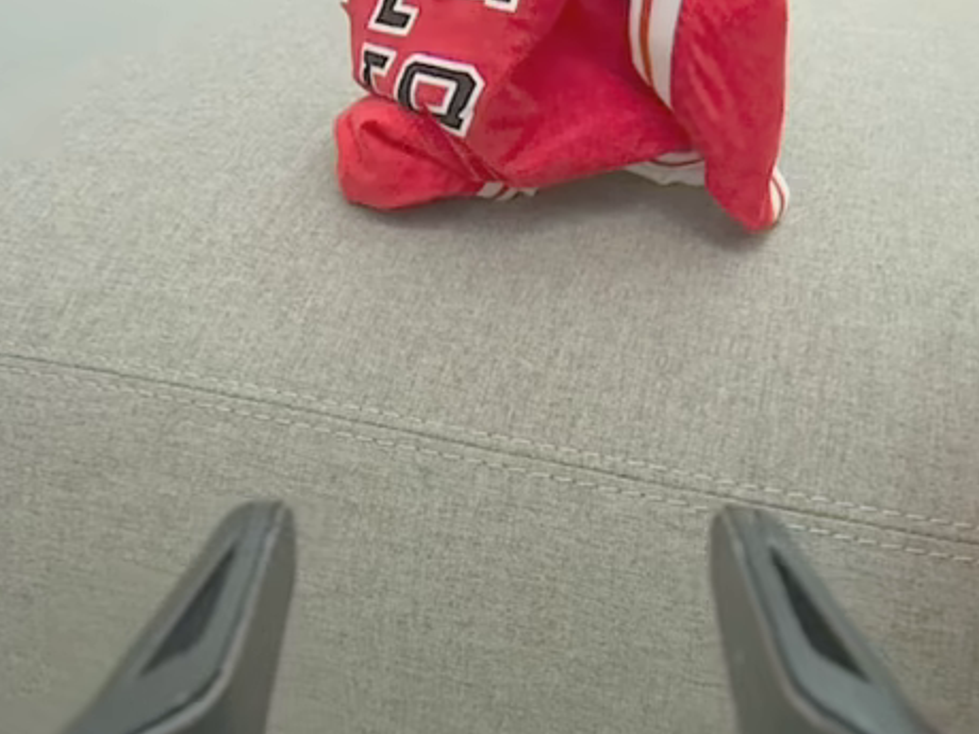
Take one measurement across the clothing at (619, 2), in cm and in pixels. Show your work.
Physical size ≈ 13.5 cm
Endpoints: (345, 2), (784, 2)
Apparent size = 784 − 345 = 439 px
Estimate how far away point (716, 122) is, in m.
0.303
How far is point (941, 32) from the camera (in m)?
0.514
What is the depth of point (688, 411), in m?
0.284
